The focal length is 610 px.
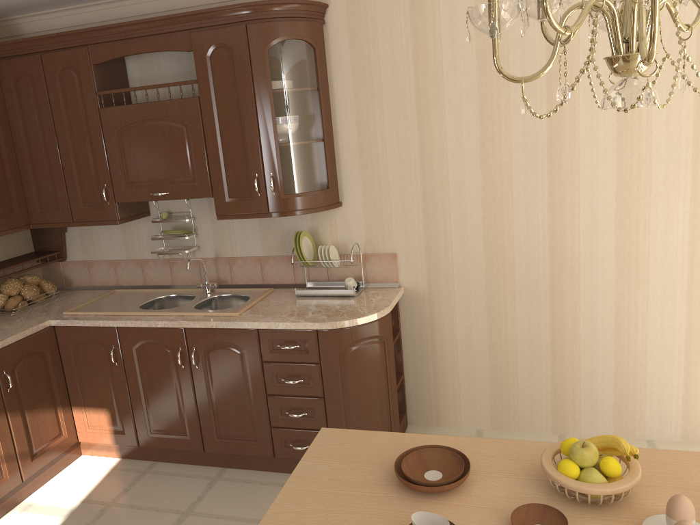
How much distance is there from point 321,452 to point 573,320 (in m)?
1.78

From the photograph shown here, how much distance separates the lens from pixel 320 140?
3096mm

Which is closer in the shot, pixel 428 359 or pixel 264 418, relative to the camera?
pixel 264 418

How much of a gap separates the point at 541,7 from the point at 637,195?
1.94 m

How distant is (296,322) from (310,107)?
3.51 ft

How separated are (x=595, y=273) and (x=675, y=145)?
0.69m

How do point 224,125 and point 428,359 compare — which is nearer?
point 224,125

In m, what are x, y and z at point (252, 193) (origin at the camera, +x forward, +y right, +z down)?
(3.09, -0.50, -0.35)

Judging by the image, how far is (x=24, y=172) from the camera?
3.45 metres

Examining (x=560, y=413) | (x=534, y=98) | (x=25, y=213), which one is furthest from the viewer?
(x=25, y=213)

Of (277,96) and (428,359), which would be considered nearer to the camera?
(277,96)

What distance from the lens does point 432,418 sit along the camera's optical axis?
11.3 ft

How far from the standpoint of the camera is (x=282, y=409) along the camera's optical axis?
301 cm

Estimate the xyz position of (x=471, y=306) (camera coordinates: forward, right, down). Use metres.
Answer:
(3.22, 0.64, 0.23)

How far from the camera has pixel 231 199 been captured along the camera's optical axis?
3131 millimetres

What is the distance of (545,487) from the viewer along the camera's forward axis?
1.56 m

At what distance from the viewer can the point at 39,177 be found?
3.44 m

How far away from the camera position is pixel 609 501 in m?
1.48

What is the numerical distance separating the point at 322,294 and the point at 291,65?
117cm

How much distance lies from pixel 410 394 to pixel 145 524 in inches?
59.6

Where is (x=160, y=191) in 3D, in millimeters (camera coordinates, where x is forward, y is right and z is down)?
(3232, -1008, -377)

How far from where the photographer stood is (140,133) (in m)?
3.19

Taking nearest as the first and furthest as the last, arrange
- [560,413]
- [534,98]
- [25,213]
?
1. [534,98]
2. [560,413]
3. [25,213]
